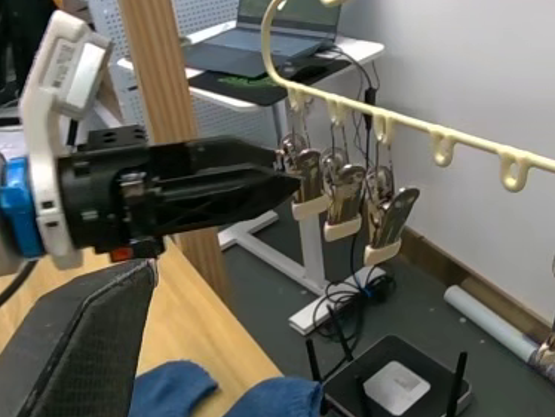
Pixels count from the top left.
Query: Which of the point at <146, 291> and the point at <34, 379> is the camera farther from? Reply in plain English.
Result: Looking at the point at <146, 291> and the point at <34, 379>, the one further back is the point at <146, 291>.
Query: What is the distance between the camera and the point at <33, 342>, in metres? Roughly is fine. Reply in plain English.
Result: The camera is separated from the point at <33, 342> by 0.07 metres.
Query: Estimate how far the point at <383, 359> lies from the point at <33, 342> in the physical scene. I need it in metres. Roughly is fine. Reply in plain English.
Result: The straight-line distance between the point at <33, 342> and the point at <383, 359> is 1.13 metres.
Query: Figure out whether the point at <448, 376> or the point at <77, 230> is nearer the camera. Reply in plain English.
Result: The nearer to the camera, of the point at <77, 230> and the point at <448, 376>, is the point at <77, 230>.
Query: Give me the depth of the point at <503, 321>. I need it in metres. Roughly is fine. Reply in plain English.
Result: The camera is separated from the point at <503, 321> by 1.24 metres.
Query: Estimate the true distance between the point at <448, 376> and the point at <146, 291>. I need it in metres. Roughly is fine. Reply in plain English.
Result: The point at <448, 376> and the point at <146, 291> are 1.10 metres apart.
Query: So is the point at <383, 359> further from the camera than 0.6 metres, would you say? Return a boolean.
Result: true
